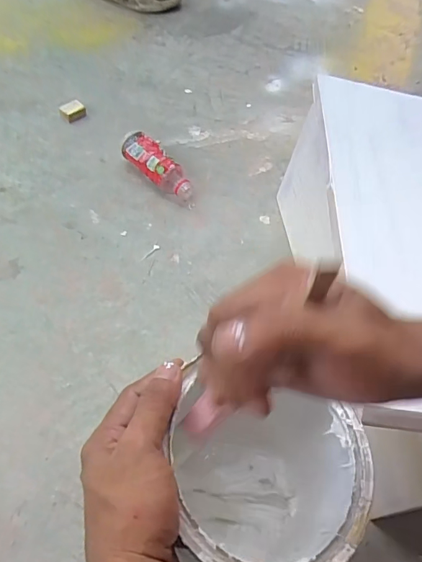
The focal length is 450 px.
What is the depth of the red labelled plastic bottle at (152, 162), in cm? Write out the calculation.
Endpoints: (125, 138), (191, 195)
Physical size: about 14.3 cm
Apparent size = sqrt((191 - 125)^2 + (195 - 138)^2) = 87 px
Depth = focal length * physical size / apparent size = 450 * 14.3 / 87 = 74.0 cm
